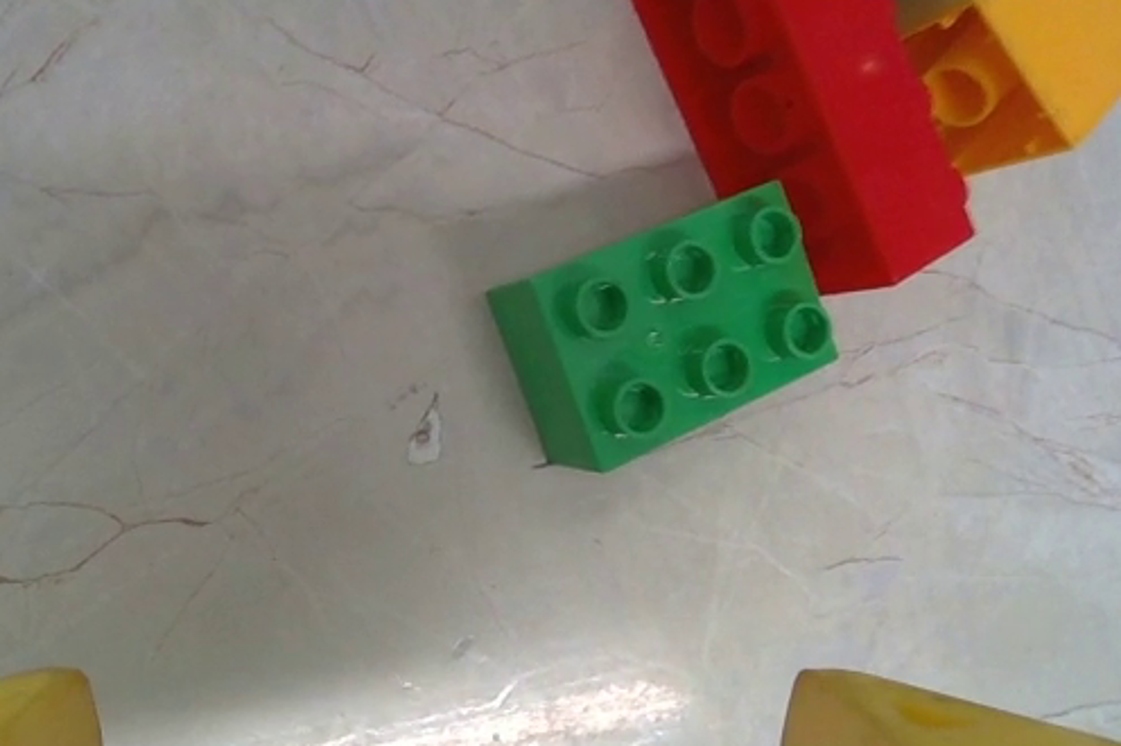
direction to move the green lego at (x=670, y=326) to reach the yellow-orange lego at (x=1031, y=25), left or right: right
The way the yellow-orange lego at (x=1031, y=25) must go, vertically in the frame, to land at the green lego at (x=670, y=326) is down.
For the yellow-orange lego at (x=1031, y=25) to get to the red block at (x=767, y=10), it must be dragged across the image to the left.
